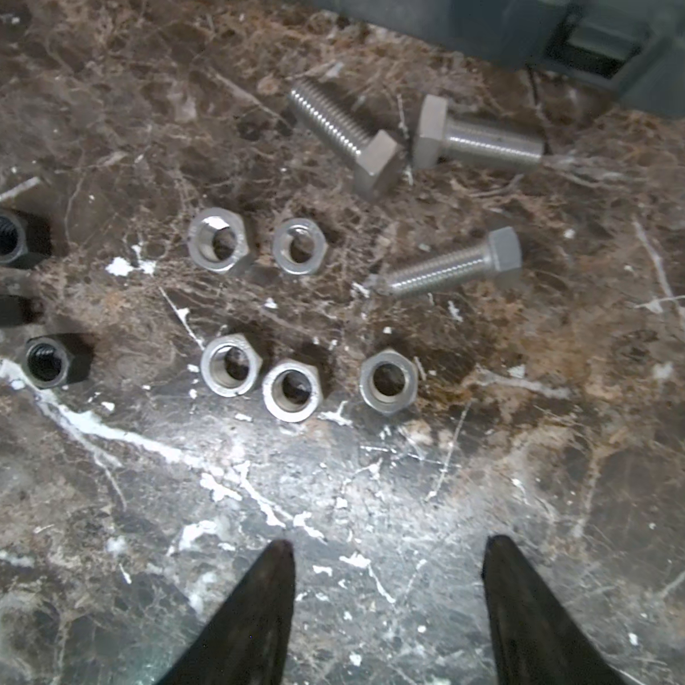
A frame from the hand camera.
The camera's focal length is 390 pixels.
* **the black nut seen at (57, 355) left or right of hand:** left
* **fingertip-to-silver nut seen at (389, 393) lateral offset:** 0.1 cm to the left
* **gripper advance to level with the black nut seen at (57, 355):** 8.5 cm
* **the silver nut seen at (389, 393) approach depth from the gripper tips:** 7.8 cm
